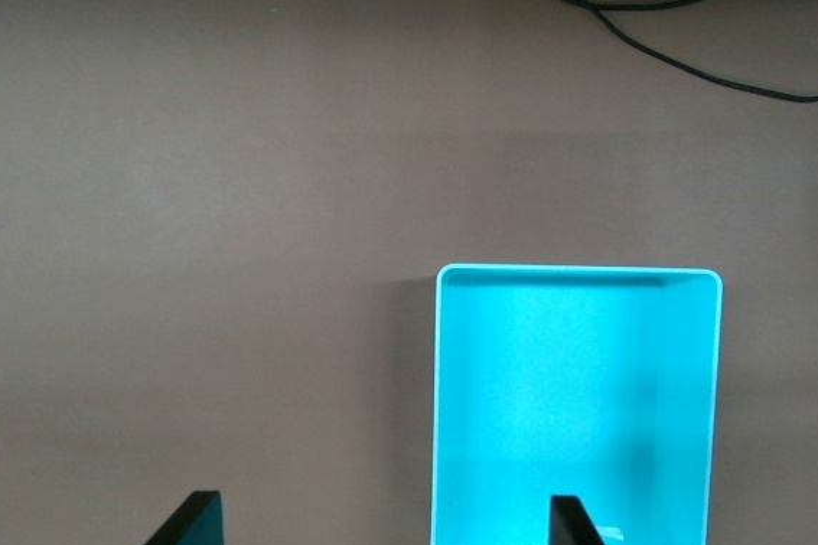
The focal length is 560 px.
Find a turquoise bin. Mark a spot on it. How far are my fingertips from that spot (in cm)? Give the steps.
Where the fingertips would meet: at (390, 505), depth: about 16.4 cm
Turquoise bin: at (576, 371), depth: about 57.7 cm
Ahead = object depth - fingertip depth = 57.7 - 16.4 = 41.3 cm
Right of the fingertips: about 16.4 cm
Down from the fingertips: about 1.2 cm
Distance = sqrt(ahead^2 + right^2 + down^2) = sqrt(41.3^2 + 16.4^2 + 1.2^2) = 44.5 cm
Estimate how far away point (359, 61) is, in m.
0.563
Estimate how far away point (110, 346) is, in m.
0.588
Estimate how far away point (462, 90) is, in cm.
56.3
